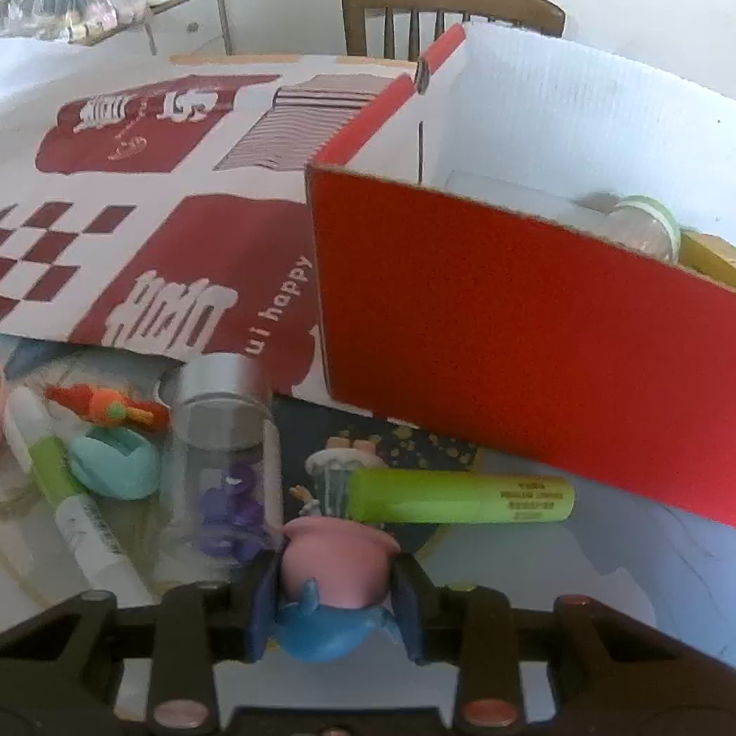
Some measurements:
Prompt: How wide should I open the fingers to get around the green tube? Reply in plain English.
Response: The real width of the green tube is roughly 1.7 centimetres.

